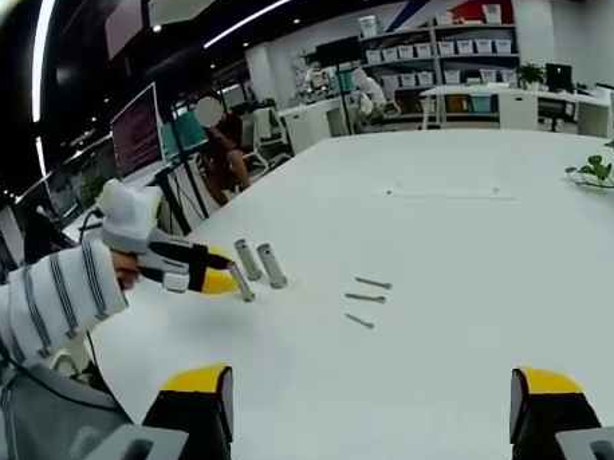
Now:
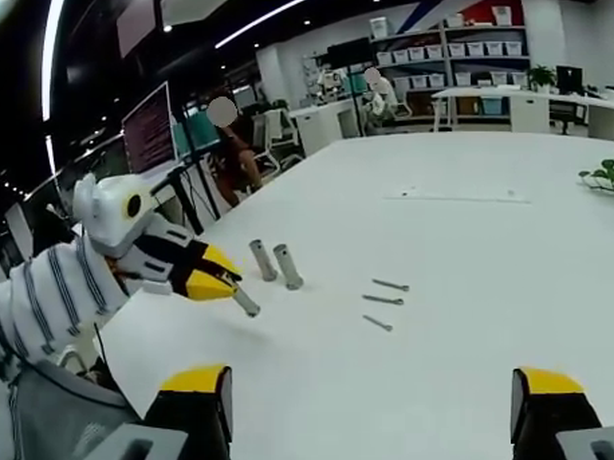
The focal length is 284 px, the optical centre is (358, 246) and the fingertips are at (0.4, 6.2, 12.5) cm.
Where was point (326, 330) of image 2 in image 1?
[310, 329]
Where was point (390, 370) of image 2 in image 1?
[374, 369]
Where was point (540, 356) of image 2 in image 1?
[530, 354]
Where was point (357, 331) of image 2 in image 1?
[343, 330]
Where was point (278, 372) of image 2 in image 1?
[264, 371]
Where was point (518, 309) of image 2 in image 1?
[505, 307]
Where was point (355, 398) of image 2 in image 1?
[340, 397]
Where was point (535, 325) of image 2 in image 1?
[523, 323]
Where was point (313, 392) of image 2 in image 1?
[298, 390]
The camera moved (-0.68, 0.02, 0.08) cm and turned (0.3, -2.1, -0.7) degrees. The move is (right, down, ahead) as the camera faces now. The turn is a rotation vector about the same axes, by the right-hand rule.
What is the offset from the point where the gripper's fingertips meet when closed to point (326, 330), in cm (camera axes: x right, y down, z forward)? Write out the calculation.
Match in image 1: (310, 329)
Lens distortion: small
Corrected for the turn = (310, 329) rotated by (-0.3, 2.1, 0.7) degrees = (320, 330)
Parallax in x = 320 - 326 = -6 px, too small to triangulate
Depth ≈ 31.7 cm
Right of the camera ≈ -3.7 cm
Down from the camera ≈ 9.8 cm
From the fingertips = (right, down, depth) - fingertips = (-3.7, 9.8, 31.7) - (0.4, 6.2, 12.5) = (-4.1, 3.6, 19.2) cm
Between the fingers? no
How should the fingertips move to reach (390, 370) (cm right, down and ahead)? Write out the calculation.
Match in image 1: (374, 369)
Lens distortion: small
Corrected for the turn = (374, 369) rotated by (-0.3, 2.1, 0.7) degrees = (383, 371)
Parallax in x = 383 - 390 = -7 px, too small to triangulate
Depth ≈ 25.5 cm
Right of the camera ≈ 3.2 cm
Down from the camera ≈ 12.1 cm
From the fingertips = (right, down, depth) - fingertips = (3.2, 12.1, 25.5) - (0.4, 6.2, 12.5) = (2.8, 5.9, 13.0) cm
Between the fingers? no
